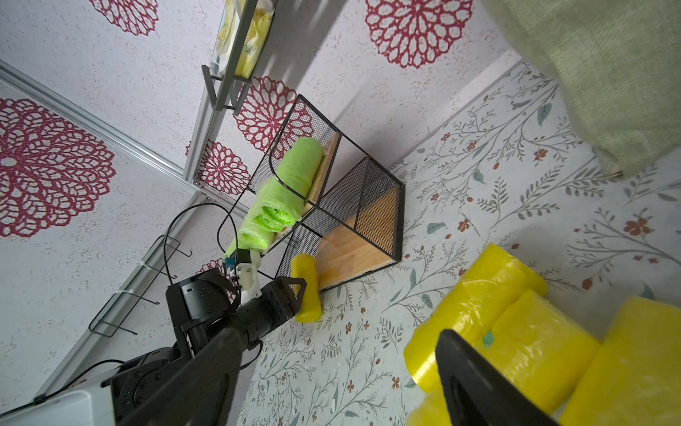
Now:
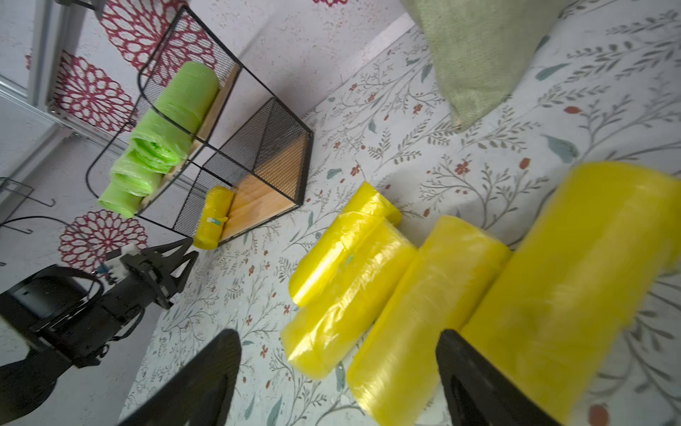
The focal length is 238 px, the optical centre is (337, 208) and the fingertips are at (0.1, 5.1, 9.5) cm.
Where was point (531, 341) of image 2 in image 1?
out of view
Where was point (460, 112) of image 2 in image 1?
[619, 157]
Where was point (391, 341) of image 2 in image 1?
out of view
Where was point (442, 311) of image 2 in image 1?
out of view
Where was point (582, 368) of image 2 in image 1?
out of view
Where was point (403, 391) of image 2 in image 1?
out of view
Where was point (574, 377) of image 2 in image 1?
out of view
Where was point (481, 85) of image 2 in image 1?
[652, 123]
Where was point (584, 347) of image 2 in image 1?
out of view
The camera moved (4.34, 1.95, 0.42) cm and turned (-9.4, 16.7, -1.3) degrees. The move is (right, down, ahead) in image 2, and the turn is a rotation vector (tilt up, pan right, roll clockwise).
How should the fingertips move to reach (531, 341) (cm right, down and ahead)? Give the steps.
Match in image 1: out of view, so can't triangulate
Estimated depth ~ 11.6 cm
Right of the camera ~ 9.5 cm
Down from the camera ~ 6.1 cm
Offset = (right, down, depth) - fingertips = (9.5, 6.1, 11.6) - (0.1, 5.1, 9.5) = (9.4, 1.0, 2.1) cm
Between the fingers? no
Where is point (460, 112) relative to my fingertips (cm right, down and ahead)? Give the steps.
Match in image 1: (619, 157)
Lens distortion: small
Corrected for the turn = (619, 157) rotated by (9.4, -16.7, 1.3) degrees = (501, 136)
Shift in x = 501 - 460 = 41 px
Pixels from centre = 501 - 337 = 164 px
Depth = (focal length * move right - pixels from centre * move ahead) / shift = (238 * 4.34 - 164 * 0.42) / 41 = (1032.92 - 68.88) / 41 = 964.04 / 41 = 23.5 cm
Right of the camera ~ 12.2 cm
Down from the camera ~ -8.9 cm
Offset = (right, down, depth) - fingertips = (12.2, -8.9, 23.5) - (0.1, 5.1, 9.5) = (12.1, -14.0, 14.0) cm
Between the fingers? no
